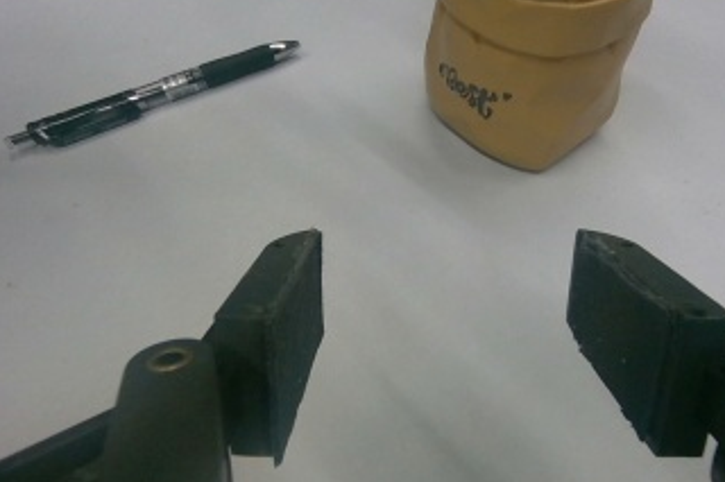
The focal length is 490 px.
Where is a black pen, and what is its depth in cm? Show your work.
Position in the image: (64, 130)
Edges: (9, 147), (295, 50)
Span in the image = √((295 − 9)² + (147 − 50)²) = 302 px
Real span ≈ 14.5 cm
Depth = focal length × real span / span in the image = 490 × 14.5 / 302 = 23.5 cm
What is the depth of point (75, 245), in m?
0.202
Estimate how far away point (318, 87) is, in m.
0.254
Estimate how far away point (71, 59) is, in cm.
28.1
